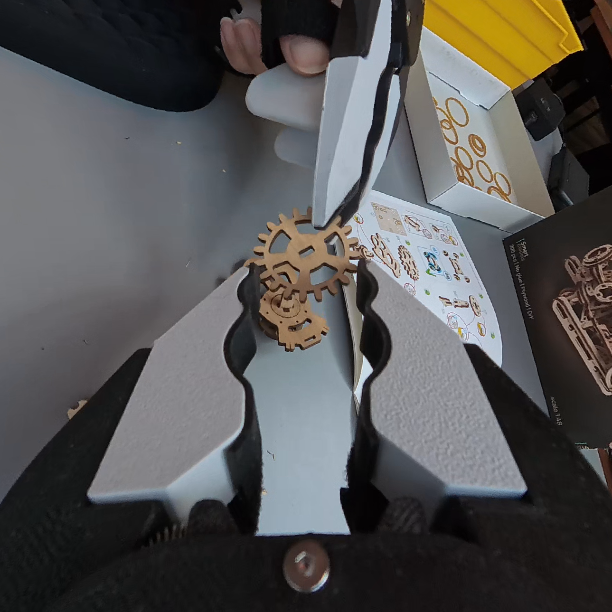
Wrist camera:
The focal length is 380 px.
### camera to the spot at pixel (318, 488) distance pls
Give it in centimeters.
19.3

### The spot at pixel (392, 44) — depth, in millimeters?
188

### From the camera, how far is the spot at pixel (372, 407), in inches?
3.1

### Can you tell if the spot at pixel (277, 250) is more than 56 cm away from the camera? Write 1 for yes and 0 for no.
0

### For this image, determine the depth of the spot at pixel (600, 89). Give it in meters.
1.726

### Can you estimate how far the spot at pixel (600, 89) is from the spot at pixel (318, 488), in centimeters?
232.2

